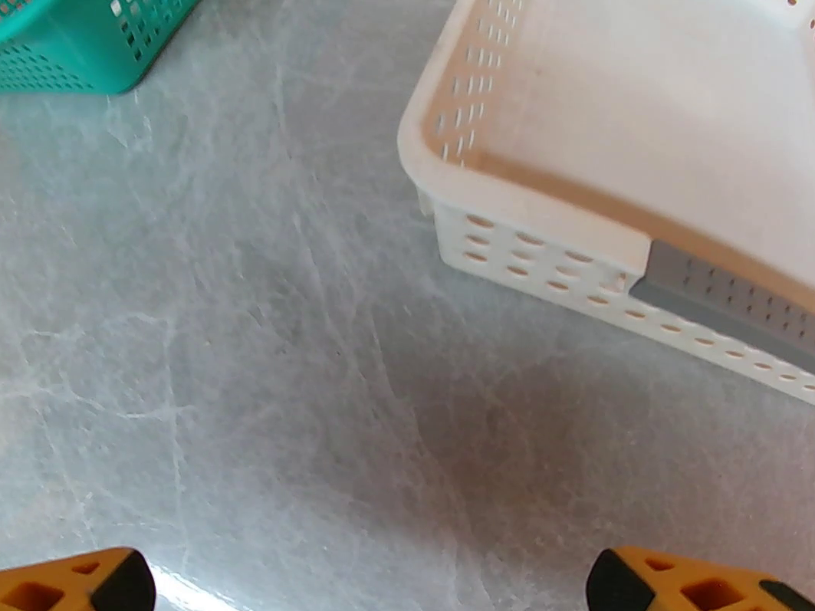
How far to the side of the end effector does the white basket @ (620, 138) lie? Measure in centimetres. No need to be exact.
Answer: Right 11cm
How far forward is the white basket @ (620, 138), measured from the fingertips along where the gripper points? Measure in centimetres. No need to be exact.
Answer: Around 15cm
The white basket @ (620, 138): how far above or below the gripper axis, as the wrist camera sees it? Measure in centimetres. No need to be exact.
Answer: Up 6cm
